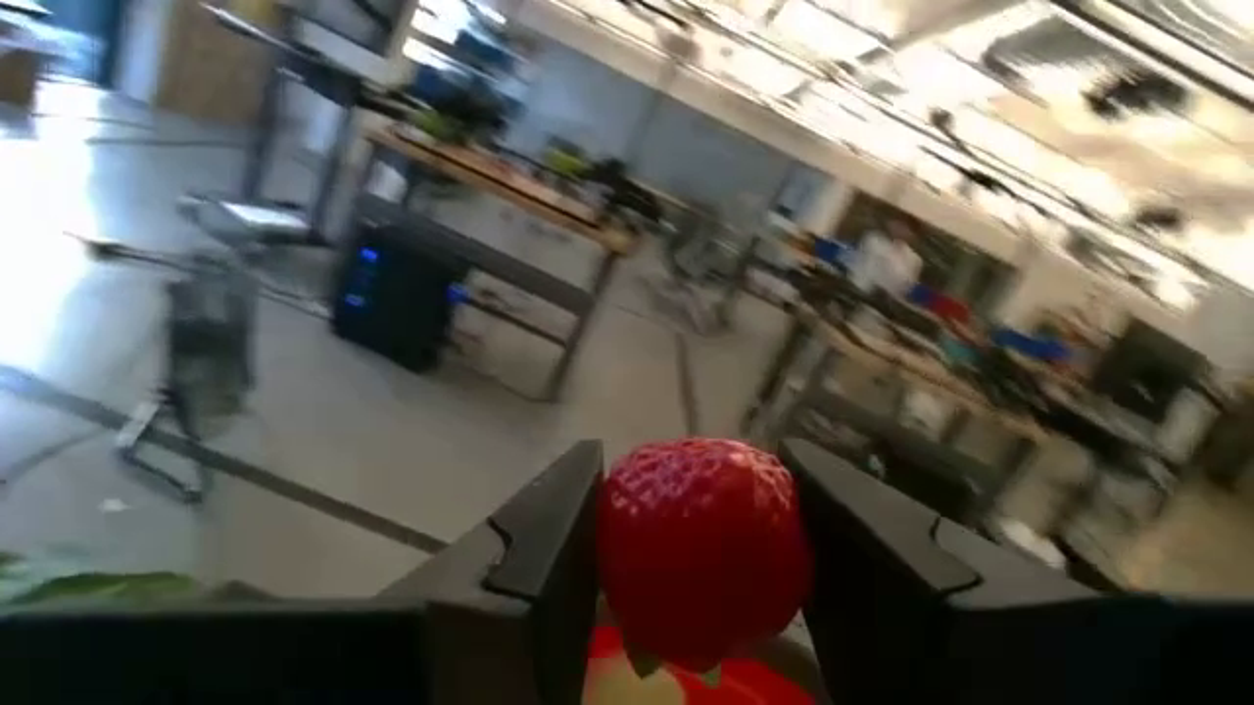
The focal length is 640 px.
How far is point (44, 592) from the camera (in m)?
0.24
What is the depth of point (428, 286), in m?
2.86
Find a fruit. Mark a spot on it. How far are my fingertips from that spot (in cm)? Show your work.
Where the fingertips would meet: pixel (700, 459), depth ≈ 10.9 cm
Fruit: pixel (702, 549), depth ≈ 8.1 cm
Forward = object depth − fingertip depth = 8.1 − 10.9 = -2.8 cm
Right of the fingertips ≈ -0.2 cm
Down from the fingertips ≈ 0.7 cm
Straight-line distance = √(forward² + right² + down²) = √((-2.8)² + (-0.2)² + 0.7²) = 2.9 cm
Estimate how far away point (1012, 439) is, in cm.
377.2
